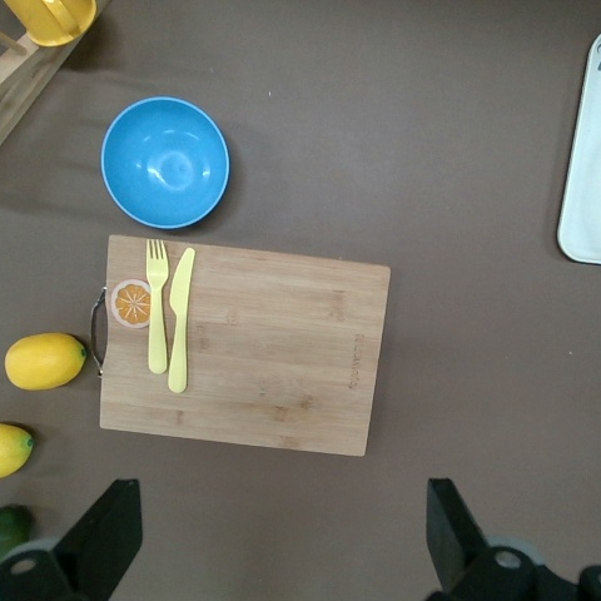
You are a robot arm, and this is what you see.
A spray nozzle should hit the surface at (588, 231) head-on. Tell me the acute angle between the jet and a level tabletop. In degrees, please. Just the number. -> 90
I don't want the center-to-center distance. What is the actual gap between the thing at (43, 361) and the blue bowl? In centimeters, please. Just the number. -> 15.7
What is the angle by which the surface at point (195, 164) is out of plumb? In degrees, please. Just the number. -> 77
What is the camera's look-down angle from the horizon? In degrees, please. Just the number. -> 82
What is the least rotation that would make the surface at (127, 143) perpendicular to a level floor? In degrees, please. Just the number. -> 41
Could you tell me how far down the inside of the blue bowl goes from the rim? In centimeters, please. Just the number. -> 3.8
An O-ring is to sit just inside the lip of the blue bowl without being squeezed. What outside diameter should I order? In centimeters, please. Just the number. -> 12.2
